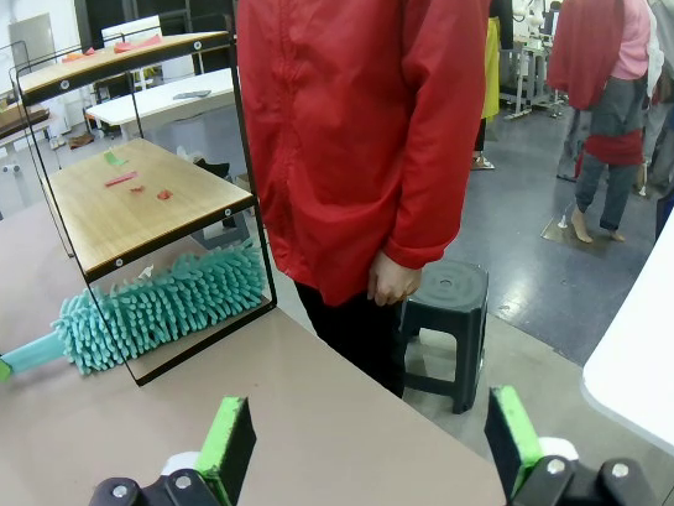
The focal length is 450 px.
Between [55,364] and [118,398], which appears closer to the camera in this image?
[118,398]

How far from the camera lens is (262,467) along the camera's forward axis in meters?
0.383

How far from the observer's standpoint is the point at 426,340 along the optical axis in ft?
5.197

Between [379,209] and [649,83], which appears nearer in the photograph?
[379,209]

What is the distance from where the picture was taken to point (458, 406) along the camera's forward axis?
1.370 metres

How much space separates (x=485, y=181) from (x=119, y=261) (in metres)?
2.796

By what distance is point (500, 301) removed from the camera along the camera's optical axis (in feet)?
6.020

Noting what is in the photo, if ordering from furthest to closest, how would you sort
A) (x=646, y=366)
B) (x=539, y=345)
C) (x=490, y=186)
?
(x=490, y=186) > (x=539, y=345) > (x=646, y=366)

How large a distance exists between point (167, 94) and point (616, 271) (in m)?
2.368

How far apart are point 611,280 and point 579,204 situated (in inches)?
18.21

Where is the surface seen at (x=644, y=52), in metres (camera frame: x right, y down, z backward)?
(1.456, -0.986, -1.619)

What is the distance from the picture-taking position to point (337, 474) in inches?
14.65

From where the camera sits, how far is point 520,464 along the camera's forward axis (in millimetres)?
95

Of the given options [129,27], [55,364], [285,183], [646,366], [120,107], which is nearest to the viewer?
[646,366]

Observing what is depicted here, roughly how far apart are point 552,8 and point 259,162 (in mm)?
4599

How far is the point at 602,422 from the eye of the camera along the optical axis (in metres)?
1.239

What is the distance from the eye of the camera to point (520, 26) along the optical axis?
12.410ft

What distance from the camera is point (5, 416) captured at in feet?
1.392

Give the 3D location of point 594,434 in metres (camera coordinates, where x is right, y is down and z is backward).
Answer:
(0.846, 0.591, -1.208)

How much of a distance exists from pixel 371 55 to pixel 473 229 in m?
2.004

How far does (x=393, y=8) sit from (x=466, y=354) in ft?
3.421

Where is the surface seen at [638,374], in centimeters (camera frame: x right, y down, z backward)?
(35.6, 13.9, -42.7)

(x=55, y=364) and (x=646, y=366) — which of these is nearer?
(x=646, y=366)
